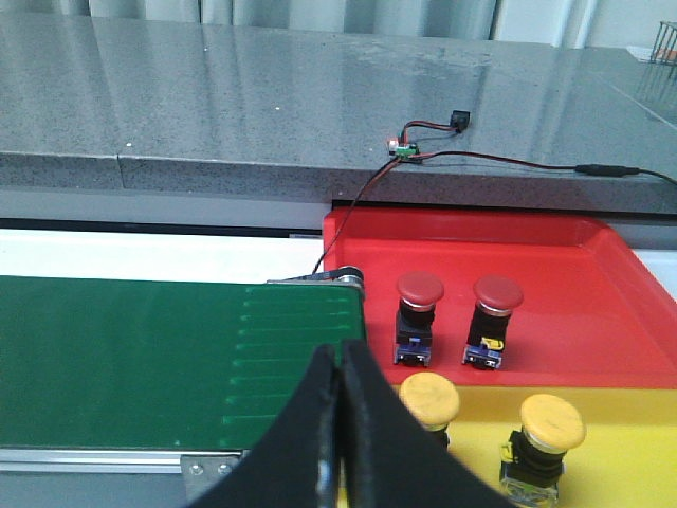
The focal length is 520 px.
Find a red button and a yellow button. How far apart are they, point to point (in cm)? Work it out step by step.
Red button: pixel (497, 291), depth ≈ 41.1 cm
Yellow button: pixel (551, 420), depth ≈ 31.6 cm
Gap in the image plane ≈ 6.8 cm
Depth gap = 41.1 - 31.6 = 9.5 cm
Distance = sqrt(gap in the image plane^2 + depth gap^2) = sqrt(6.8^2 + 9.5^2) = 11.7 cm
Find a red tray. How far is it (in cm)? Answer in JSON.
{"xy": [593, 323], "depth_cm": 50.6}
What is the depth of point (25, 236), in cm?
57.9
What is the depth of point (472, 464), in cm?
37.3
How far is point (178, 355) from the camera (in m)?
0.351
